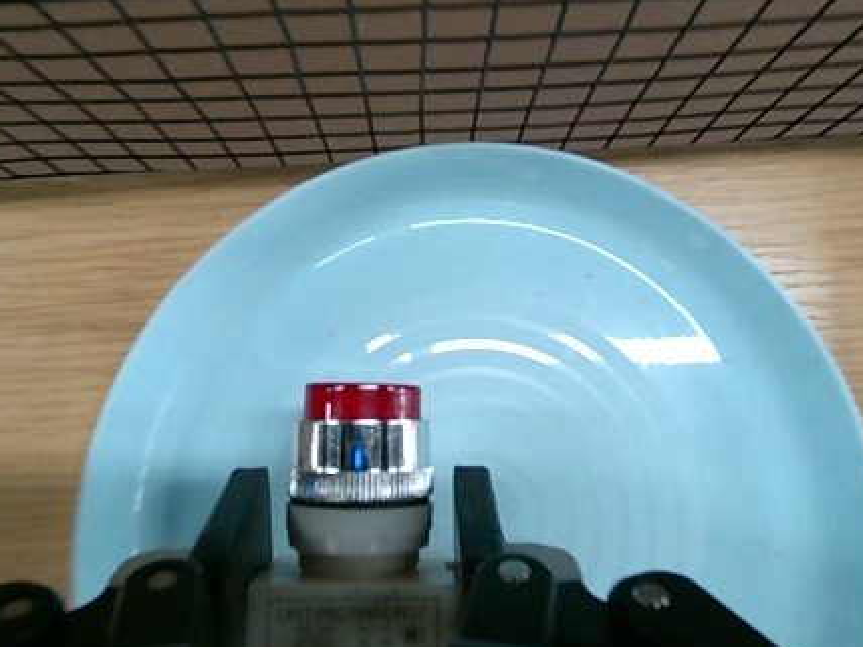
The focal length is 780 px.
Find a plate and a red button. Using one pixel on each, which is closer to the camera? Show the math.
Plate: at (660, 418), depth: about 19.5 cm
Red button: at (329, 400), depth: about 15.0 cm
Compare the depths: 15.0 < 19.5
Closer: red button
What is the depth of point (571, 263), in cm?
20.2
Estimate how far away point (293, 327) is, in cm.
19.9
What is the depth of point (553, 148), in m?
0.216
